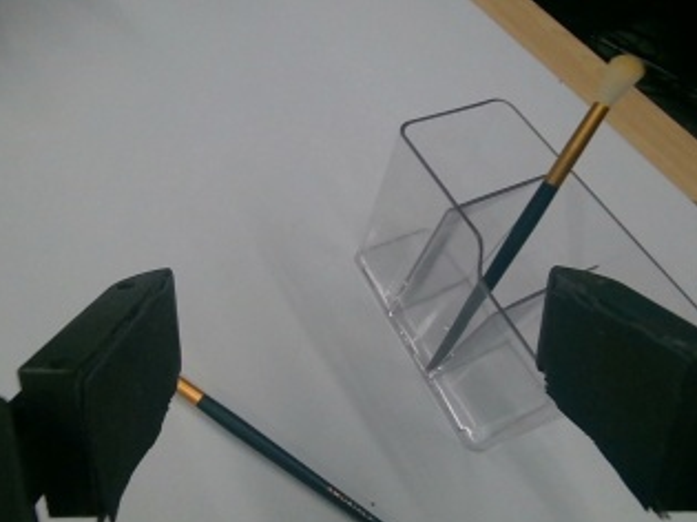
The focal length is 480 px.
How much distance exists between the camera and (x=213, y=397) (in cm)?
23.0

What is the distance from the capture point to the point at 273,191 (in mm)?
301

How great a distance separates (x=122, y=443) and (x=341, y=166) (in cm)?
27.2

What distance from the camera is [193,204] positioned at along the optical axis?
0.935 ft

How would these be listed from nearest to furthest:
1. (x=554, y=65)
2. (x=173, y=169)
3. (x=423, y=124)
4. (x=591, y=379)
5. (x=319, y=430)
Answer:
(x=591, y=379)
(x=423, y=124)
(x=319, y=430)
(x=173, y=169)
(x=554, y=65)

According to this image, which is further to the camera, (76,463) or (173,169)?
(173,169)

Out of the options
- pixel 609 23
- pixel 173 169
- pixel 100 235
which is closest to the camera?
pixel 100 235

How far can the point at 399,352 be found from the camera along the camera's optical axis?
0.261 meters

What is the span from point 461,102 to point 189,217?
22.9 cm

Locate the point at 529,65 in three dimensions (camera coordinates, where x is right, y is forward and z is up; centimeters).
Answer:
(15.5, 42.2, 16.8)

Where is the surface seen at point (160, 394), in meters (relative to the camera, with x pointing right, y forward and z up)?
(-0.032, 0.080, -0.023)

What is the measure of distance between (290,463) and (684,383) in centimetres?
18.3

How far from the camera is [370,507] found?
219 millimetres

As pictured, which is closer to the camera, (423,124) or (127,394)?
(127,394)

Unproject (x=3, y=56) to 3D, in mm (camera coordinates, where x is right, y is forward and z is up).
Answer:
(-240, 318, 143)

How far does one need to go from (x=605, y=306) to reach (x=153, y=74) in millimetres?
344

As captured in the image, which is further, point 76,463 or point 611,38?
point 611,38

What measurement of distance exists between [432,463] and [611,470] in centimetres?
9.4

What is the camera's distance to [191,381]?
0.759 ft

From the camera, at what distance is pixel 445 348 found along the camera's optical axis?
0.226 metres

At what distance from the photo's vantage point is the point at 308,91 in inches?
13.97

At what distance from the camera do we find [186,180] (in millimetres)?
294

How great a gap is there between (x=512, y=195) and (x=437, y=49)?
0.253 m
